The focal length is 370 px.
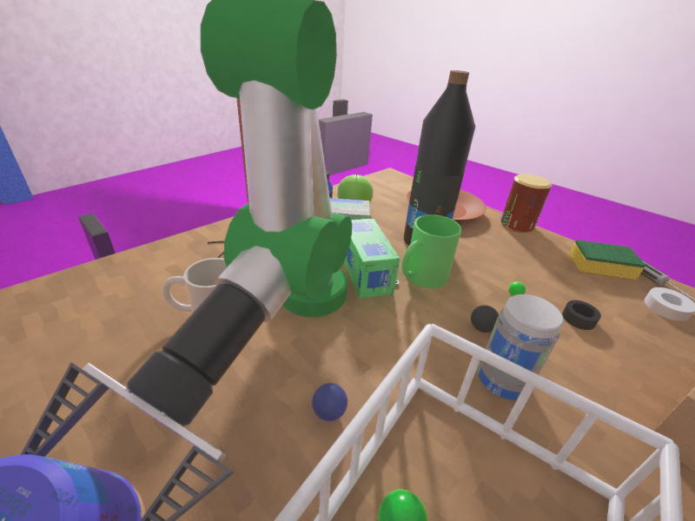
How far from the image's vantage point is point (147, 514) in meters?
0.242

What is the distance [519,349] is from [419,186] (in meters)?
0.354

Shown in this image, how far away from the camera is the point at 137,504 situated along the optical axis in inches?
10.83

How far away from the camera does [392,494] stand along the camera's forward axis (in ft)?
1.047

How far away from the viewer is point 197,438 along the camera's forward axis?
0.267m

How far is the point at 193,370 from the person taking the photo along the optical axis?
0.924 feet

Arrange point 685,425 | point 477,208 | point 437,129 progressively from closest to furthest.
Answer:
1. point 685,425
2. point 437,129
3. point 477,208

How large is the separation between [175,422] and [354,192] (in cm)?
60.5

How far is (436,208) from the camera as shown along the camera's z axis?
66.4 cm

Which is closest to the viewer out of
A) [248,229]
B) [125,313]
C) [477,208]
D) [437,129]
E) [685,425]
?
[248,229]

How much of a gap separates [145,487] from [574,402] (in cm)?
40.5

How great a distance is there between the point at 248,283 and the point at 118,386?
0.409 feet

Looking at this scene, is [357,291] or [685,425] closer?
[685,425]

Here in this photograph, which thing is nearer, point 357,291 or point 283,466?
point 283,466

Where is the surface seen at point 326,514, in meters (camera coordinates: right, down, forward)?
(-0.018, 0.217, 0.312)

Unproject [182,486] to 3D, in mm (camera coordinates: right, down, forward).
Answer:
(-113, 156, 252)

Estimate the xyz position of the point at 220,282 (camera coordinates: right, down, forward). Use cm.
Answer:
(-11.7, 2.0, 33.6)

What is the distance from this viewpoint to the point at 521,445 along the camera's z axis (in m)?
0.390

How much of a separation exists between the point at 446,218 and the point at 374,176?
17.59 inches

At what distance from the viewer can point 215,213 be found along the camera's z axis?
2738 mm

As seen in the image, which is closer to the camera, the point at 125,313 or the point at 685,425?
the point at 685,425

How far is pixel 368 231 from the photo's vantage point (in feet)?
2.046

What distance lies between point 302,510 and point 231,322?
0.481ft
